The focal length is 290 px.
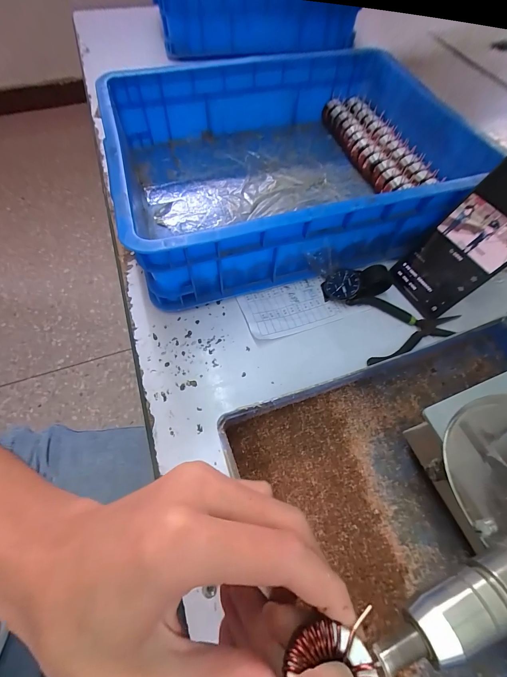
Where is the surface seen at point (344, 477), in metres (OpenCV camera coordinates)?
(0.077, 0.117, 0.244)

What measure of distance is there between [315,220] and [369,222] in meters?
0.075

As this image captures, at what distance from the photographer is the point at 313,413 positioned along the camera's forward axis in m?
0.267

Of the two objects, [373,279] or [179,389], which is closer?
[179,389]

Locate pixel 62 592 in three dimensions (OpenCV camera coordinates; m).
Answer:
(-0.076, 0.101, 0.115)

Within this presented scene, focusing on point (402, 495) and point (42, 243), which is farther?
point (42, 243)

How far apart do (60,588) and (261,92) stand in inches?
21.49

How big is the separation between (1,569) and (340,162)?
0.562 m

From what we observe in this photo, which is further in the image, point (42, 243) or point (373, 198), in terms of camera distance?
point (42, 243)

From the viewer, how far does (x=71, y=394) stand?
1.036 metres

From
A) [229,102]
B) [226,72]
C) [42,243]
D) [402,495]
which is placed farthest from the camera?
[42,243]

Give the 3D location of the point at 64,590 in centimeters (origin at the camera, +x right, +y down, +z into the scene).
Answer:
(-7.5, 10.0, 11.5)

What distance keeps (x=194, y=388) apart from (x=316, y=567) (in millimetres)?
195

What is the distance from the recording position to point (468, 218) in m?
0.290

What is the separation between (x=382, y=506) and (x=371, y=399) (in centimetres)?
9.0

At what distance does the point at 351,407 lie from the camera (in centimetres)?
27.3

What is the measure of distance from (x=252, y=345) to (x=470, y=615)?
0.235m

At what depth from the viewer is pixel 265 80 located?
0.417 meters

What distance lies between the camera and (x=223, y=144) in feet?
1.478

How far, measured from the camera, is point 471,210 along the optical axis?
28.7cm

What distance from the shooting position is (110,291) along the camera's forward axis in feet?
4.082

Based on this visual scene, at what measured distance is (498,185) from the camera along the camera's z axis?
270mm

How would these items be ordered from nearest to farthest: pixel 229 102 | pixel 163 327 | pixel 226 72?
pixel 163 327 → pixel 226 72 → pixel 229 102
